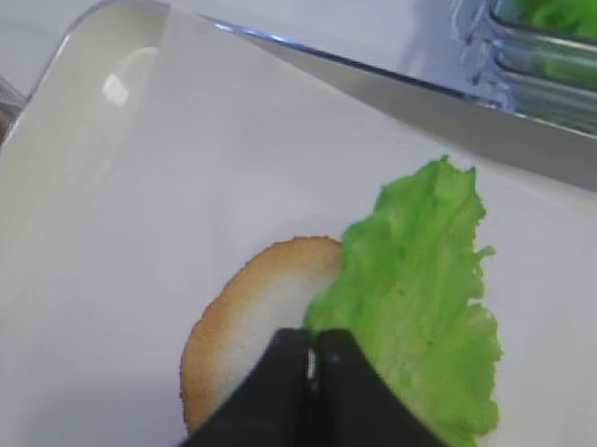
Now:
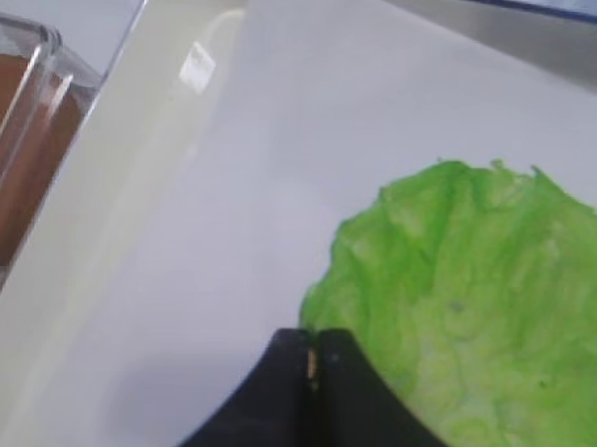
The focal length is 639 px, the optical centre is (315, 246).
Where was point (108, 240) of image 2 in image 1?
[25, 244]
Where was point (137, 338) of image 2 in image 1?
[50, 331]
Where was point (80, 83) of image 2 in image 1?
[5, 101]
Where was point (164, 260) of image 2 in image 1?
[78, 262]
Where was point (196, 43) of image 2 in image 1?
[112, 75]
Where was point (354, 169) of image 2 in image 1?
[246, 190]
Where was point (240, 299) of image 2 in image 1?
[146, 296]
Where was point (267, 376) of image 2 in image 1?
on the gripper
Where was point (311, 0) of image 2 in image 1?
[214, 48]
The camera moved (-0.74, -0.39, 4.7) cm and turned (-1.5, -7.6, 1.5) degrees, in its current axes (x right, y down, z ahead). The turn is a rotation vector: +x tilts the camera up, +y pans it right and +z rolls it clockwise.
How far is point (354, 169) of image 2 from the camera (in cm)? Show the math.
Match in image 1: (246, 190)
Lens distortion: small
Without the rotation = (246, 190) rotated by (1.5, 7.6, -1.5) degrees = (329, 174)
Parallax in x = 329 − 354 = -25 px
Pixels from centre = 329 − 315 = 14 px
Depth = (focal length × move right − pixels from centre × move ahead) / parallax = (639 × (-0.74) − 14 × 4.7) / (-25) = (-472.86 − 65.8) / (-25) = -538.66 / (-25) = 21.5 cm
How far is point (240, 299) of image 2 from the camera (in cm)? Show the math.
Match in image 1: (146, 296)
Lens distortion: small
Without the rotation = (146, 296) rotated by (1.5, 7.6, -1.5) degrees = (235, 281)
Parallax in y = 281 − 299 = -18 px
Pixels from centre = 281 − 246 = 35 px
Depth = (focal length × move down − pixels from centre × move ahead) / parallax = (639 × (-0.39) − 35 × 4.7) / (-18) = (-249.21 − 164.5) / (-18) = -413.71 / (-18) = 23.0 cm
